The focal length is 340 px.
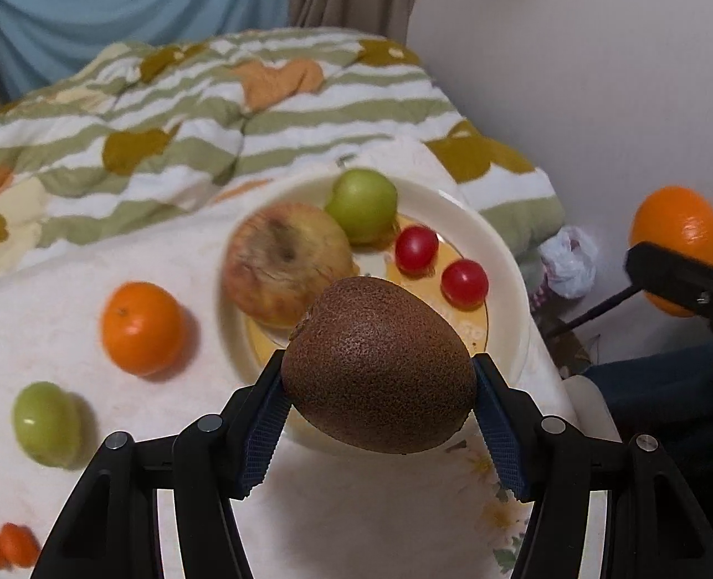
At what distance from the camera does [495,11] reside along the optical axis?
1.979 ft

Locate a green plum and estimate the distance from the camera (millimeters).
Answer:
[364,206], 211 millimeters

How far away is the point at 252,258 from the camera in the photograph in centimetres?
16.4

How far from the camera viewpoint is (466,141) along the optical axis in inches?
18.86

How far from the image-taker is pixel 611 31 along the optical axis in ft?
1.182

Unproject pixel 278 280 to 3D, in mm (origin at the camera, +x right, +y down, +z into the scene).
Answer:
(-38, -4, 164)

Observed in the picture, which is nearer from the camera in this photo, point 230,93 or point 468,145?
point 468,145

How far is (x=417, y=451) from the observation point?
97mm

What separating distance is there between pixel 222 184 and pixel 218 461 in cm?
53.1

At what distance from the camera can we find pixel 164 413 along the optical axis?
0.587 ft

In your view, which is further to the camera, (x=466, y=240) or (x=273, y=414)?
(x=466, y=240)

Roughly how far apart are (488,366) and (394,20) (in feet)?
4.346

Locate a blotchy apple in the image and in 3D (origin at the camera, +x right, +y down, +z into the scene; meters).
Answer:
(286, 269), at (-0.035, -0.010, 0.166)

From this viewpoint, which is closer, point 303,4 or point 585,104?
point 585,104

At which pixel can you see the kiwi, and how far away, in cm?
(380, 369), 8.8 cm

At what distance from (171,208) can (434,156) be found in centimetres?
36.8

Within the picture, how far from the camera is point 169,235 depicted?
9.59 inches

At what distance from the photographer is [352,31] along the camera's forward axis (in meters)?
0.930

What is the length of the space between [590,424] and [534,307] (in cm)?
63.3

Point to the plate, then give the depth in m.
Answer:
(502,264), 0.222 m

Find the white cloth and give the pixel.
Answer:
(54, 308)

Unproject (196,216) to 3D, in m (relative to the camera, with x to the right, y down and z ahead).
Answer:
(-0.138, -0.060, 0.265)
